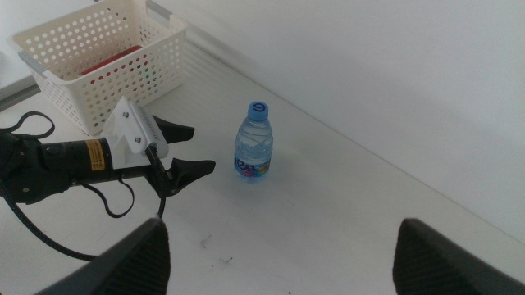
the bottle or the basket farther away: The basket
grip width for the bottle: 5.9 cm
